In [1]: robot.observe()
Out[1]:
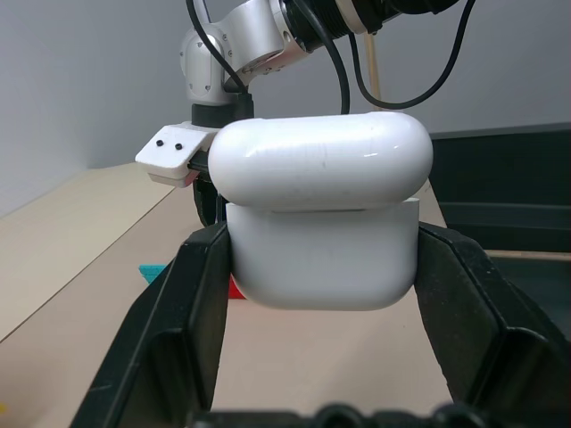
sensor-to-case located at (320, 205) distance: 3.1 inches
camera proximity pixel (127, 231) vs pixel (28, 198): Pixel (127, 231)
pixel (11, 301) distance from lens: 14.0 inches
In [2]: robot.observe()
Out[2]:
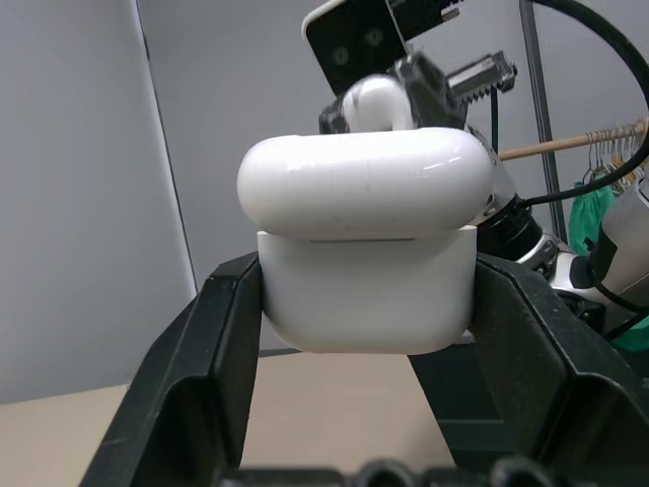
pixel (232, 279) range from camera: 3.2 inches
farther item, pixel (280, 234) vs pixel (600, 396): Pixel (280, 234)
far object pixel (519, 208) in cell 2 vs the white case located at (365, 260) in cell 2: Pixel (519, 208) in cell 2
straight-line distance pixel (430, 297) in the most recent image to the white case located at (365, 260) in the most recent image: 0.6 inches
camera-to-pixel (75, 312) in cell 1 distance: 12.2 inches
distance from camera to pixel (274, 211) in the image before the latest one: 3.4 inches
